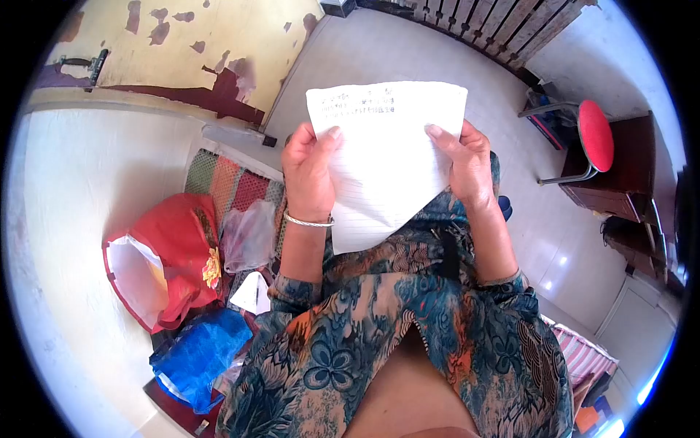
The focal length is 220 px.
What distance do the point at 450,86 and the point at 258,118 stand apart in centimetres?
105.8

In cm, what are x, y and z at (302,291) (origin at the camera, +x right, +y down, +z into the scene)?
(-6.7, 9.8, 30.3)

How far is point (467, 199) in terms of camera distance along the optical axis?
0.834 ft

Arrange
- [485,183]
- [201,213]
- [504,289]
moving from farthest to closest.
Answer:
1. [201,213]
2. [504,289]
3. [485,183]

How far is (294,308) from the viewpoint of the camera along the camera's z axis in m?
0.302

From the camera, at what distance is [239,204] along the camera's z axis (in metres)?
0.577

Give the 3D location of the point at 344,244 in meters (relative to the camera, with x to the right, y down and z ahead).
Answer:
(-0.009, 0.033, 0.330)

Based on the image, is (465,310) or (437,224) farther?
(437,224)

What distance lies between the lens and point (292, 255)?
280 millimetres

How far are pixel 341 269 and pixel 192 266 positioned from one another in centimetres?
37.4

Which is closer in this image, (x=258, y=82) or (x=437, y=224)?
(x=437, y=224)

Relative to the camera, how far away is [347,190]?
11.24 inches

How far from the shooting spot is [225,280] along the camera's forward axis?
24.36 inches

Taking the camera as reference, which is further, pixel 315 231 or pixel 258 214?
pixel 258 214

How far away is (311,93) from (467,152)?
0.590 ft

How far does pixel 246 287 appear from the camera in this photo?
1.937 feet

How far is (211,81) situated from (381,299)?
2.890 ft

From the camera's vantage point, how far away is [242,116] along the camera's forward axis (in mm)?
862

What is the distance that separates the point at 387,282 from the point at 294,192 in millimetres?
156

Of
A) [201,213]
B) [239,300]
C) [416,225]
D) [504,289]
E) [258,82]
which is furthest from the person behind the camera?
[258,82]

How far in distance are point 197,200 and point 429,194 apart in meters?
0.592

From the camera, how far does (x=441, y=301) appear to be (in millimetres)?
230

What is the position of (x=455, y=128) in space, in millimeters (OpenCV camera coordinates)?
(125, -111, 228)
